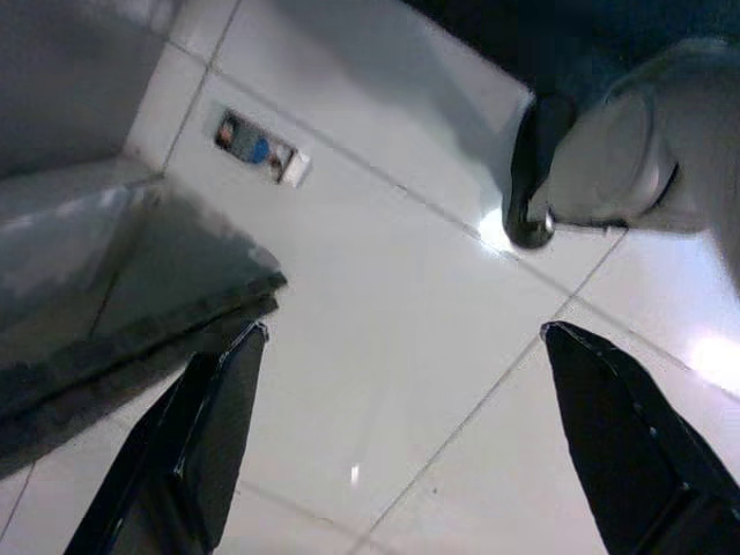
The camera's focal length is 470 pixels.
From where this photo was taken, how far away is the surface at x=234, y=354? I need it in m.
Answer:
0.092 m
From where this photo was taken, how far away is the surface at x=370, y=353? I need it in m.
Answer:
0.710 m
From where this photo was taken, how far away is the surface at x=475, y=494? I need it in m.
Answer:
0.814 m
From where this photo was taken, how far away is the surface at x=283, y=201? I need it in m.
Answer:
0.631 m
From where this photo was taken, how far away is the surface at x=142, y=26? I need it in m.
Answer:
0.498 m
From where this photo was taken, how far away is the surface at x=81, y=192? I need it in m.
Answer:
0.468 m
